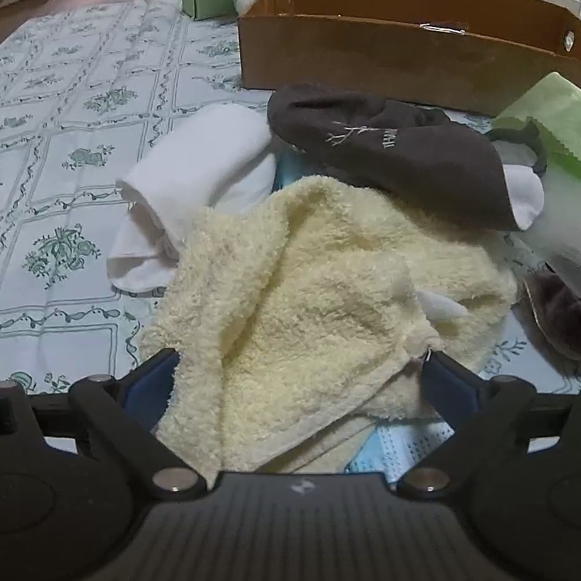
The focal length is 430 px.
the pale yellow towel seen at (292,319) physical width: 8.3cm
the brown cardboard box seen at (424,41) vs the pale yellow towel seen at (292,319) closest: The pale yellow towel
